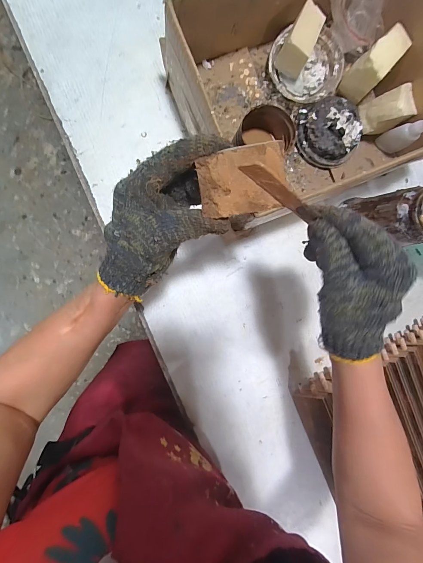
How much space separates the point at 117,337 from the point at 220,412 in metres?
0.890

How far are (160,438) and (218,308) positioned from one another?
0.633 feet

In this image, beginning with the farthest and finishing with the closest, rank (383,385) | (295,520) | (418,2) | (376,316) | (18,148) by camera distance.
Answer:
(18,148) → (295,520) → (418,2) → (383,385) → (376,316)

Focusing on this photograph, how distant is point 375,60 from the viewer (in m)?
0.378

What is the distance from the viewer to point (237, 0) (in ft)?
1.112

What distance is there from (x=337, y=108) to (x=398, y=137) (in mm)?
98

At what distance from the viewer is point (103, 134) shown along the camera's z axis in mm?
413

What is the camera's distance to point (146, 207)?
24.7cm

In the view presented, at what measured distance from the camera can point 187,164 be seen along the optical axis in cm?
23.4

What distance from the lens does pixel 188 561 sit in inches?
6.62

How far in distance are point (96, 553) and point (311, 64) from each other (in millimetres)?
585

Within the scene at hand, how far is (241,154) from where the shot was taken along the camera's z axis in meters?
0.224

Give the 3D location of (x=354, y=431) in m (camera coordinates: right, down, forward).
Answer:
(0.138, 0.144, 0.280)

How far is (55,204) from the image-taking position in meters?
1.197

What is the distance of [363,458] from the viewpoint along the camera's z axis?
282 mm

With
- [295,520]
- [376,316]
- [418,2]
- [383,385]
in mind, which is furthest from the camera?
[295,520]

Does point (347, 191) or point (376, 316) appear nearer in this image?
point (376, 316)

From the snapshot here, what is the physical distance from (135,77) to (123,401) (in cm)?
47.4

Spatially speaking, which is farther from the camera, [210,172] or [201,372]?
[201,372]

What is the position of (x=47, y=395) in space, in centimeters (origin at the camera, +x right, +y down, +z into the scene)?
(-16.2, 11.3, 28.9)

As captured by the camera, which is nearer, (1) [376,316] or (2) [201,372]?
(1) [376,316]

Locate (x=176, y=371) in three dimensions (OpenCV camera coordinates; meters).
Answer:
(-0.052, 0.136, 0.438)

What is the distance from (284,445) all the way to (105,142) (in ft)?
1.772
